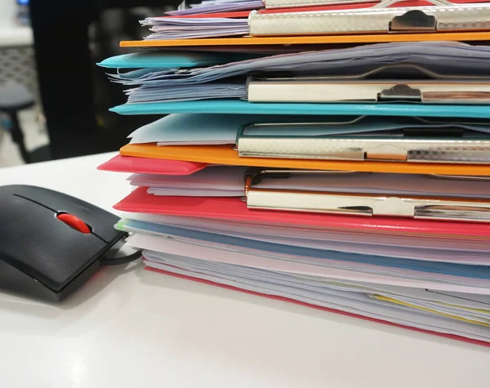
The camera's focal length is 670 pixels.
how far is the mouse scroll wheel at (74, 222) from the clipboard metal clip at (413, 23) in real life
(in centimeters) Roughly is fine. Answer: About 23 centimeters.
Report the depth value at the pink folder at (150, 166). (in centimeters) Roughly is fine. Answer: About 36 centimeters.
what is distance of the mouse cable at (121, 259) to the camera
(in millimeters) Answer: About 411 millimeters.
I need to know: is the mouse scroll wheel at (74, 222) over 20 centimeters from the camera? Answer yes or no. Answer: Yes.
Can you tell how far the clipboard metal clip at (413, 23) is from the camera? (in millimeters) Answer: About 321 millimeters.
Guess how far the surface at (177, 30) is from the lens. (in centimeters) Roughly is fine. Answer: About 36 centimeters.
